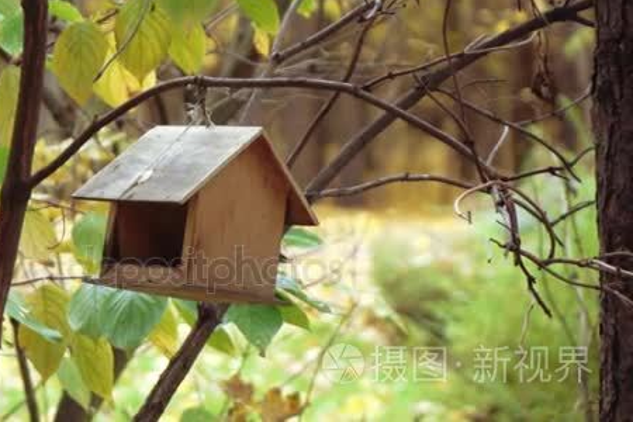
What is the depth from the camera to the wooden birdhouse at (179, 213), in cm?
697.2
